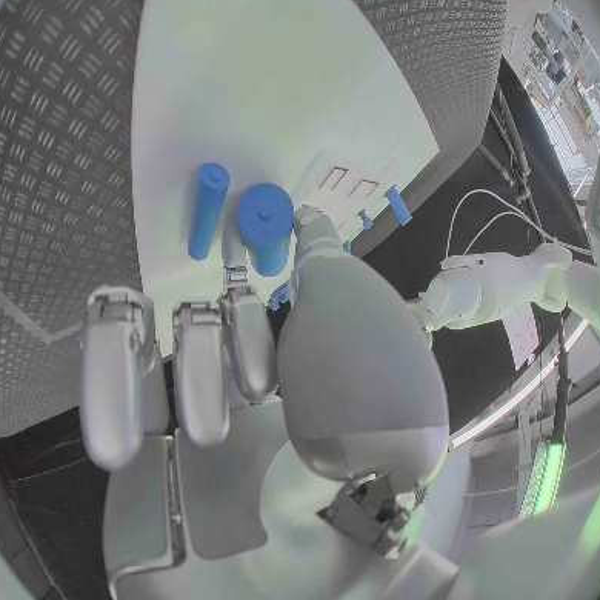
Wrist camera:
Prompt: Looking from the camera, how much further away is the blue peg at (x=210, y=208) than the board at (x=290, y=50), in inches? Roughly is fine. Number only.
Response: 1

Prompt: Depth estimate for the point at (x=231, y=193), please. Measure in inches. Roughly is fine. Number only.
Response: 4

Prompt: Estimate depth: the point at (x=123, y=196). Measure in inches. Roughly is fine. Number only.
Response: 3

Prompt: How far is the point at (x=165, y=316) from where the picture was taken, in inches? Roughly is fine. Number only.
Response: 7

